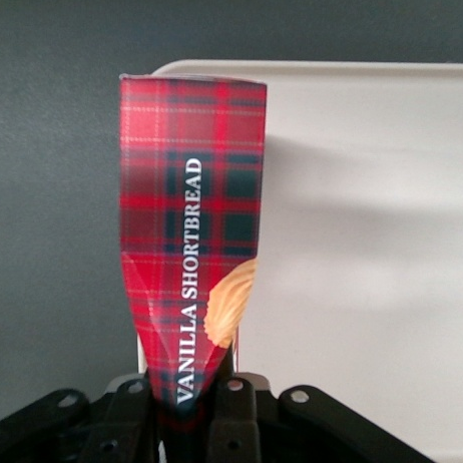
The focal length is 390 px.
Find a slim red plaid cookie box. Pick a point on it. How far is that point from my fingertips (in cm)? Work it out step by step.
Where the fingertips would meet: at (191, 352), depth ≈ 16.3 cm
Slim red plaid cookie box: at (191, 131), depth ≈ 10.7 cm
Forward = object depth − fingertip depth = 10.7 − 16.3 = -5.6 cm
Right of the fingertips ≈ 0.4 cm
Down from the fingertips ≈ -7.9 cm
Distance = √(forward² + right² + down²) = √((-5.6)² + 0.4² + (-7.9)²) = 9.7 cm
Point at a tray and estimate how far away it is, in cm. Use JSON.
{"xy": [394, 300], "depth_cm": 25.6}
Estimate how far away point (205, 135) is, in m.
0.11
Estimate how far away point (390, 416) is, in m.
0.27
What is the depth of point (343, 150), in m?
0.24
